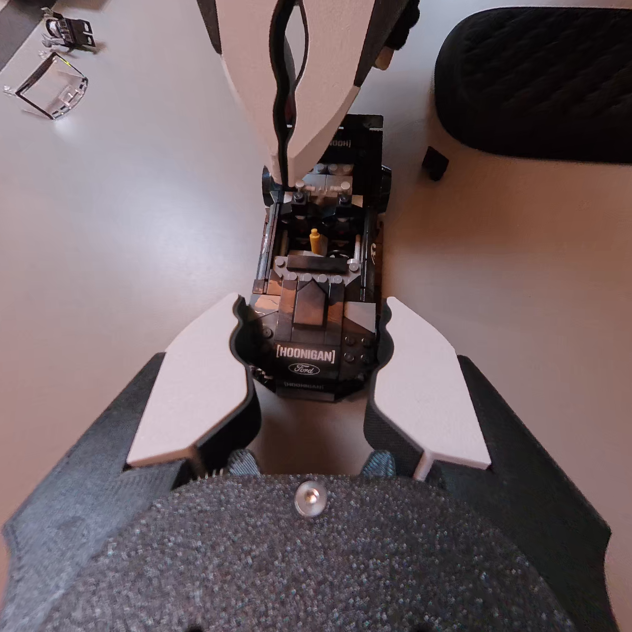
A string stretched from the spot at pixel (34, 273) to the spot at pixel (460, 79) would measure 0.320 m.
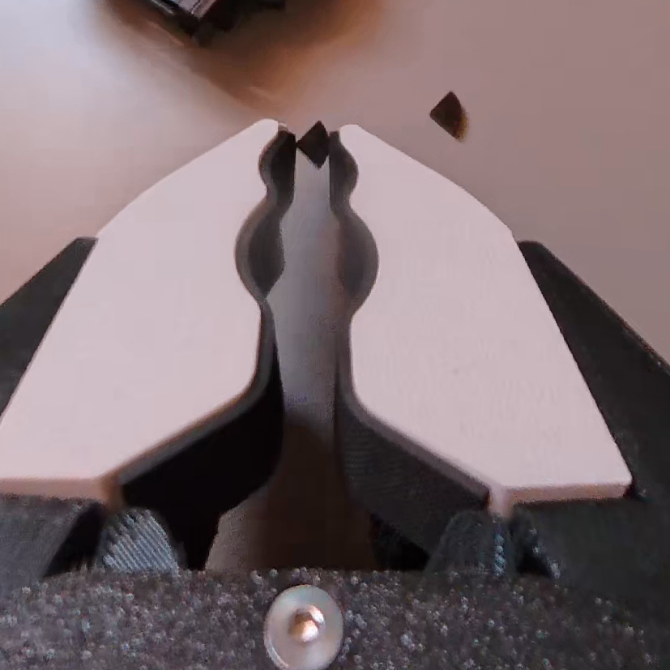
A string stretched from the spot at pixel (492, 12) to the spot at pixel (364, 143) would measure 0.076 m.
